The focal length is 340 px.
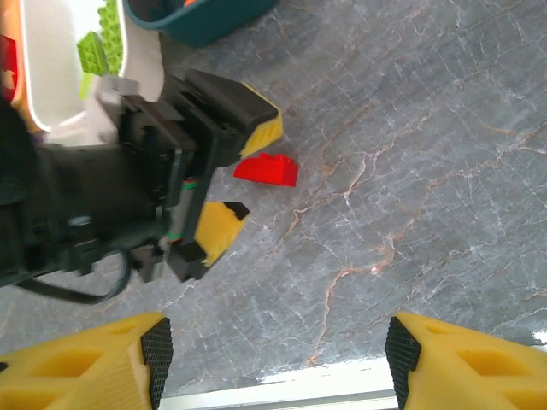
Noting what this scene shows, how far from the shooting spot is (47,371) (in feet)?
0.213

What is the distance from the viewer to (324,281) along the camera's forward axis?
28.7cm

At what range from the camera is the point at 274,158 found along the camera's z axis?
0.934ft

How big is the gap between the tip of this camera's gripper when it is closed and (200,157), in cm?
9.6

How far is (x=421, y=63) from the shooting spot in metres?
0.261

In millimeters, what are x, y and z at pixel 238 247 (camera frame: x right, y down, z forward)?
(-37, 44, 326)

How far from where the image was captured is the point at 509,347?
6.9 cm

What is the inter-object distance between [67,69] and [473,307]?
0.514 metres

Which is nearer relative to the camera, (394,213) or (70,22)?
(394,213)

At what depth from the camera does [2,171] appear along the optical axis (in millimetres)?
117

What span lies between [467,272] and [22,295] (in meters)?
0.569

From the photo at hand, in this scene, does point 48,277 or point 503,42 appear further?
point 48,277

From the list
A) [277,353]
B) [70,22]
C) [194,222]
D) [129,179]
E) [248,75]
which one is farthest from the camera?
[70,22]

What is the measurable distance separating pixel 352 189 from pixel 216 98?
0.148m

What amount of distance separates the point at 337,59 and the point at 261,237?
0.571 ft

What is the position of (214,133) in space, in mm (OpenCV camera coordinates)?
(-29, -31, 153)

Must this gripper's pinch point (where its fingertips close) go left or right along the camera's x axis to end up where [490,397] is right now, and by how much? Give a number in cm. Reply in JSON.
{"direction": "right", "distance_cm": 3.4}

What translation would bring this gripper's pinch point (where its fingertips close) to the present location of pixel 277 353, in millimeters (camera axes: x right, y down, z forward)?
(0, 102, 210)

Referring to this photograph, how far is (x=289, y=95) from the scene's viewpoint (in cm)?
31.0

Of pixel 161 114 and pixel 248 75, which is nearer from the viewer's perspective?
pixel 161 114

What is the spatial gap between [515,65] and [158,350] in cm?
28.3

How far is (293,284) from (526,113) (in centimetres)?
22.0

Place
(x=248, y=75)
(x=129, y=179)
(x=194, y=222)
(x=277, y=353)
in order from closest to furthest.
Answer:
1. (x=129, y=179)
2. (x=194, y=222)
3. (x=277, y=353)
4. (x=248, y=75)

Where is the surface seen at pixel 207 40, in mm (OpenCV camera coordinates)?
(-72, -167, 343)

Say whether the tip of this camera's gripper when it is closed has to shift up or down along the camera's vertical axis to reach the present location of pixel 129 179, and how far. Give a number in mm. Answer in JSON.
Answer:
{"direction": "up", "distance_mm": 46}

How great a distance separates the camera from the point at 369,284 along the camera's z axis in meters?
0.271

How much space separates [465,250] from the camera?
0.242 metres
